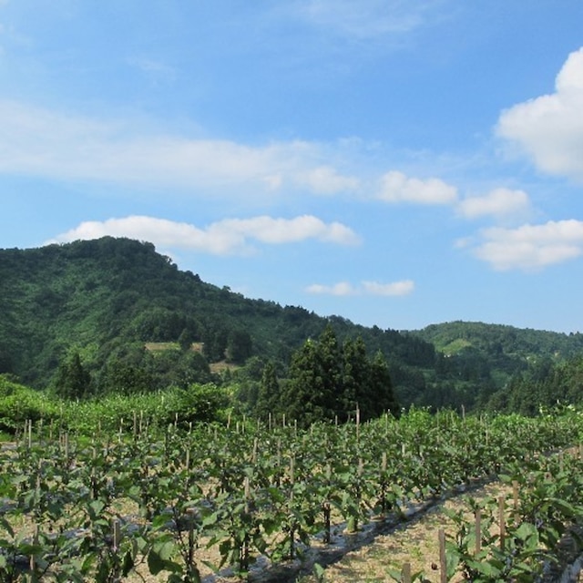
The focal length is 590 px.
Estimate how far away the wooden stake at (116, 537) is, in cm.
471.9
